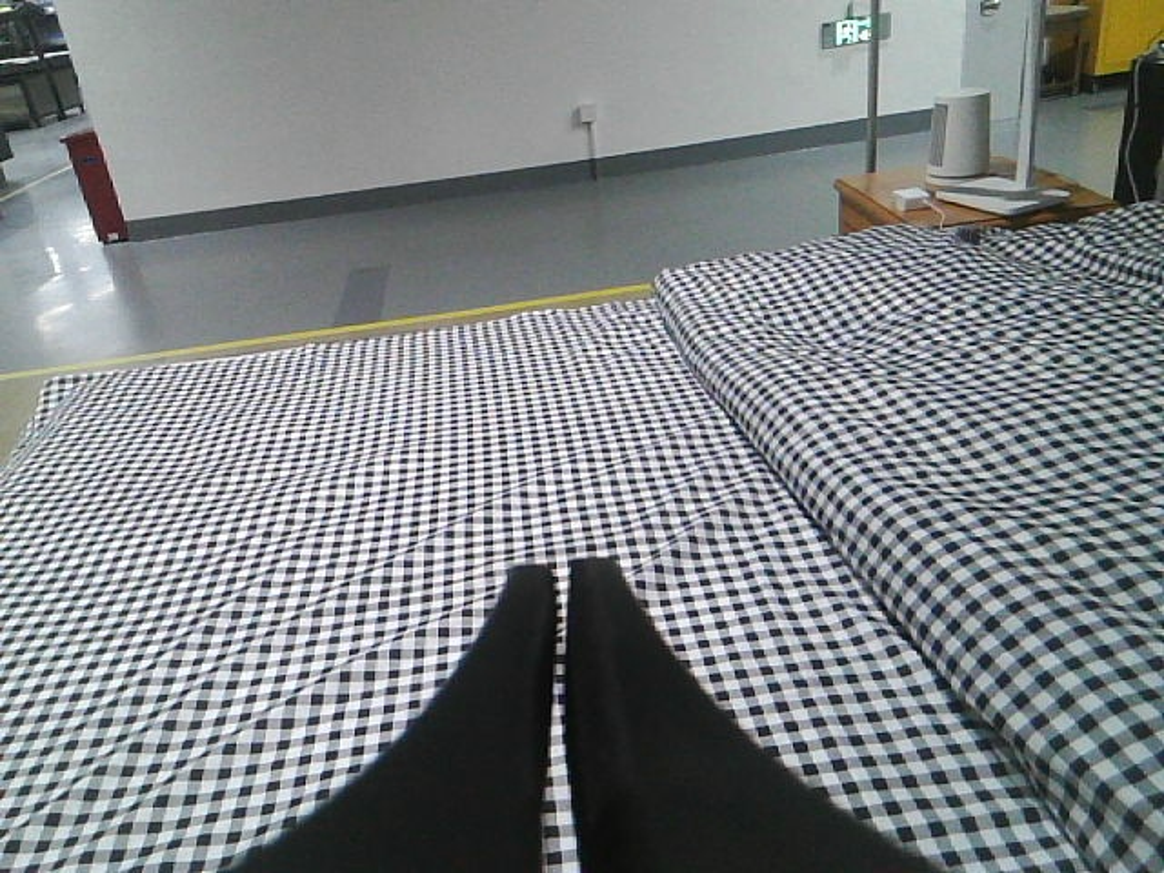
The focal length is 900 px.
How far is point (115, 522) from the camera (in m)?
1.070
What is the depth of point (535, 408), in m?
1.214
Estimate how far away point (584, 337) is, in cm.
142.3
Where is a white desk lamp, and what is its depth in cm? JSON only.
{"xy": [1001, 195], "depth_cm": 179.1}
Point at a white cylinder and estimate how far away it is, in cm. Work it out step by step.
Pixel: (959, 135)
Edges: (958, 90), (958, 177)
Apparent size = 177 - 90 = 87 px
Real size ≈ 17.8 cm
Distance = focal length · real size / apparent size = 900 · 17.8 / 87 = 184.1 cm
